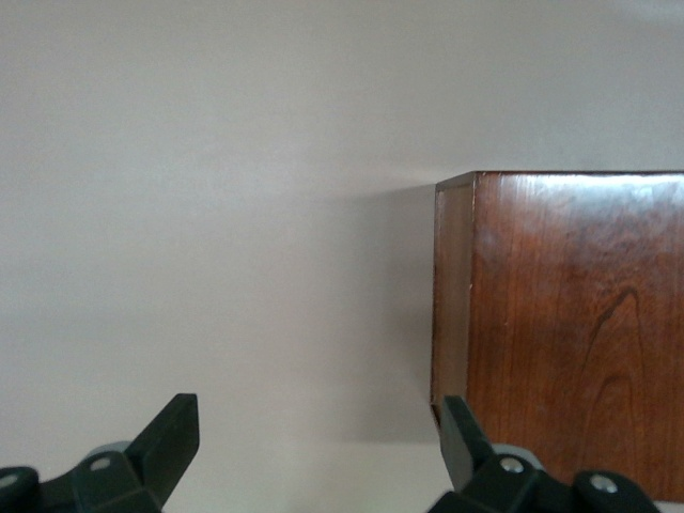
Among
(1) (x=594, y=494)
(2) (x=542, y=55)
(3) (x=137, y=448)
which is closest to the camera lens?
(1) (x=594, y=494)

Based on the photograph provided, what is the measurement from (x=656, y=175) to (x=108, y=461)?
480 mm

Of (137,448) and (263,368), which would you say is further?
(263,368)

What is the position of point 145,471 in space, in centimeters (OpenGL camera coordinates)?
(-5.7, -6.0, -11.8)

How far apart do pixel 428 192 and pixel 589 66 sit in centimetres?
28.5

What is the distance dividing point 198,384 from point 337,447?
246 mm

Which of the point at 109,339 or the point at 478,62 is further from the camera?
the point at 109,339

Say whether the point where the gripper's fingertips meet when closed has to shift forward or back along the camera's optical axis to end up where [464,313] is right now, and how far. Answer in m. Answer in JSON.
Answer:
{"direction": "forward", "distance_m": 0.274}

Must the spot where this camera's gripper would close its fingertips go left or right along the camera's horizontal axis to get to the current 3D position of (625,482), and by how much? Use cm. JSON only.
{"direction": "right", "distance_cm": 7.7}

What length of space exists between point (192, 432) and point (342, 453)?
22.71 inches

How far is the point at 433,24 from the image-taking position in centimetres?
58.2

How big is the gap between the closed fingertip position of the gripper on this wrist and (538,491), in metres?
0.087

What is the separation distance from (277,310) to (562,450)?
414mm

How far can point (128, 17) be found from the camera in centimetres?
59.7

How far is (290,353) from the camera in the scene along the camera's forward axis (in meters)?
0.651

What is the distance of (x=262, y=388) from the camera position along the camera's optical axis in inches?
26.00

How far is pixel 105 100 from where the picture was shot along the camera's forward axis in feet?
2.010

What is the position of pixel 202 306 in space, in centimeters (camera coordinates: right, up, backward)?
(-22.4, -7.1, -64.8)

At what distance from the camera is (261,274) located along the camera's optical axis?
2.092 feet

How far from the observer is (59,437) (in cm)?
68.4

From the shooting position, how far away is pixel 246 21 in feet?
1.939

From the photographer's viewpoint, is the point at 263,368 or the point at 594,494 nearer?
the point at 594,494

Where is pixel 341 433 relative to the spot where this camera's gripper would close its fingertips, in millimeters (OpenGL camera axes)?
(4, -215, -500)

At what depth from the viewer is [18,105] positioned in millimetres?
618

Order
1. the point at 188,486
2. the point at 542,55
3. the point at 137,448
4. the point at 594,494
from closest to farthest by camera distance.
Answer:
the point at 594,494
the point at 137,448
the point at 542,55
the point at 188,486

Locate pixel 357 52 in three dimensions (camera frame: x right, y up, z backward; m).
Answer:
(0.017, 0.298, -0.591)

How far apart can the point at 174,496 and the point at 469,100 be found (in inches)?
30.97
